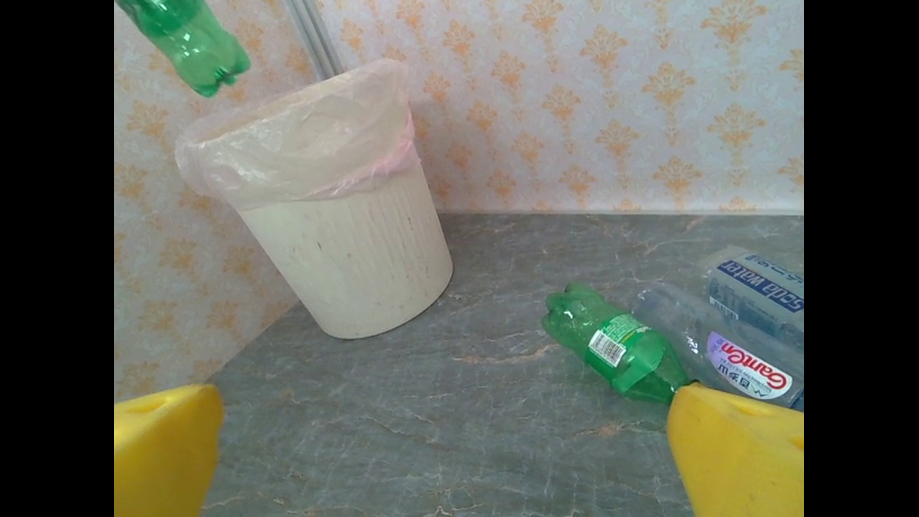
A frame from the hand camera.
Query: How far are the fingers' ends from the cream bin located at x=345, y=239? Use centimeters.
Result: Around 43.3 centimeters to the cream bin located at x=345, y=239.
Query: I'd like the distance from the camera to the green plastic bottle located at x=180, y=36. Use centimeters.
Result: 38.6 centimeters from the camera.
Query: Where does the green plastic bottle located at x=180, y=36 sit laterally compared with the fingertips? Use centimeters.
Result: 23.3 centimeters left to line up with the green plastic bottle located at x=180, y=36.
